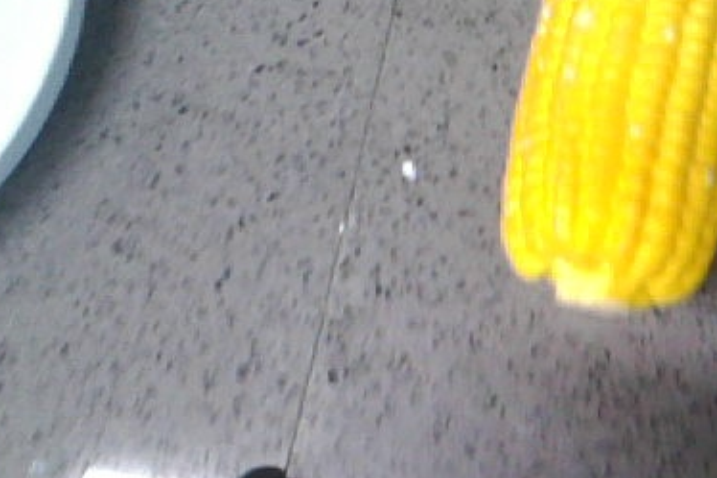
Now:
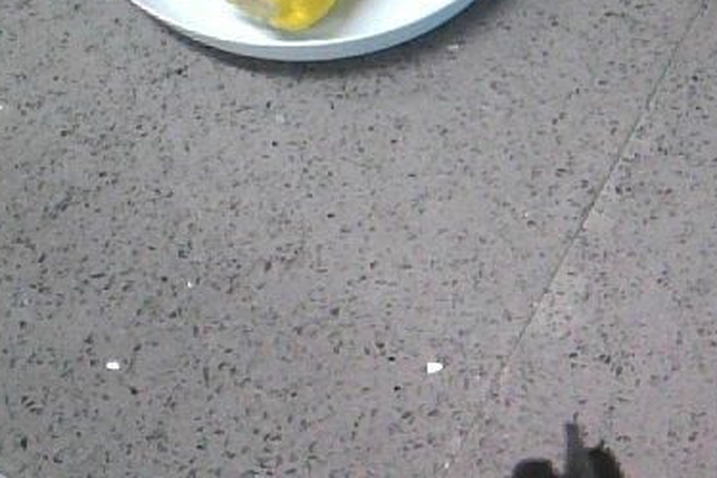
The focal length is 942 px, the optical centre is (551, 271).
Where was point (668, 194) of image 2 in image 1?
[401, 362]
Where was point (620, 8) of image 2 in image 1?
[274, 53]
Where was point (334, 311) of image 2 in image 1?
out of view
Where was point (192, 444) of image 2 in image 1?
out of view
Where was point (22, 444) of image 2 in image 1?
out of view
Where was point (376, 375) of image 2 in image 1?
out of view
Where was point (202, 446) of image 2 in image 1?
out of view
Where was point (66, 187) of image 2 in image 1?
out of view
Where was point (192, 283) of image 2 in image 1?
out of view
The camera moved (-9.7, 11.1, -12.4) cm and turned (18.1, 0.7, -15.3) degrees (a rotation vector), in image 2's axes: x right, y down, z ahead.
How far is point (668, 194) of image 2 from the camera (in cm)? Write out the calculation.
In image 1: (401, 362)
Lens distortion: small
Corrected for the turn = (401, 362) rotated by (-18.1, -0.7, 15.3) degrees = (315, 629)
Shift in y = 629 - 194 = 435 px
Pixels from centre = 629 - 271 = 358 px
Depth = (focal length × move down - pixels from centre × move ahead) / shift = (942 × 11.1 - 358 × (-12.4)) / 435 = (10456.2 - (-4439.2)) / 435 = 14895.4 / 435 = 34.2 cm
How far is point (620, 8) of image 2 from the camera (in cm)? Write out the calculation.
In image 1: (274, 53)
Lens distortion: small
Corrected for the turn = (274, 53) rotated by (-18.1, -0.7, 15.3) degrees = (297, 286)
Shift in x = 297 - 620 = -323 px
Pixels from centre = 297 - 551 = -254 px
Depth = (focal length × move right - pixels from centre × move ahead) / shift = (942 × (-9.7) - (-254) × (-12.4)) / (-323) = (-9137.4 - 3149.6) / (-323) = -12287 / (-323) = 38.0 cm
